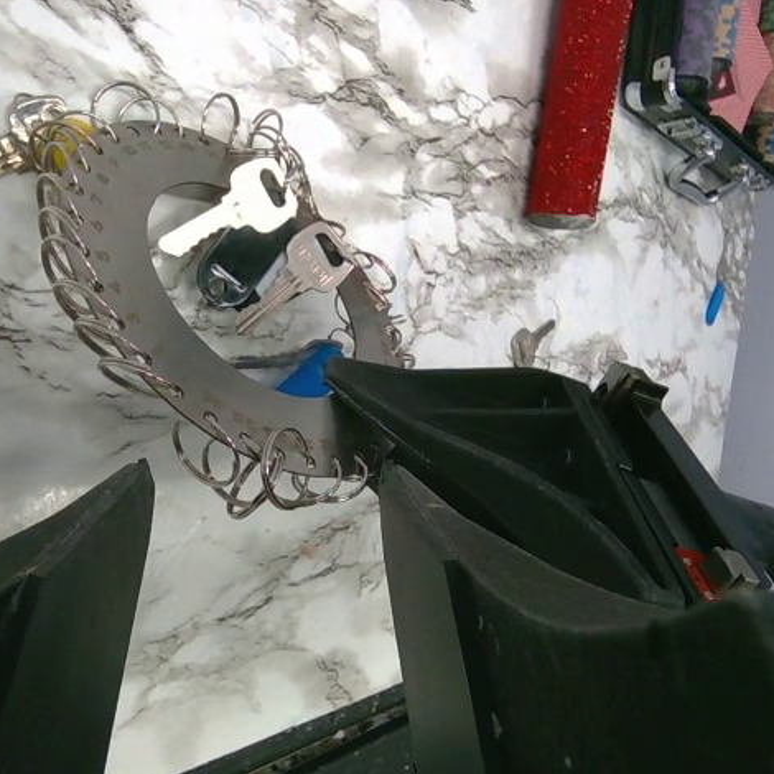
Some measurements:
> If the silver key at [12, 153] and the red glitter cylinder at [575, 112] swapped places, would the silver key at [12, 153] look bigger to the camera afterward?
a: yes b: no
b
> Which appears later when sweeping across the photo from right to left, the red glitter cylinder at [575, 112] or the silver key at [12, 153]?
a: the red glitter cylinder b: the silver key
b
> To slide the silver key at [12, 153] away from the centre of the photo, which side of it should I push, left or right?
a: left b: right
b
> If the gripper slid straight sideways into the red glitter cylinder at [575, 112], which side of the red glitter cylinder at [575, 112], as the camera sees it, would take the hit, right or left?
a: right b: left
b
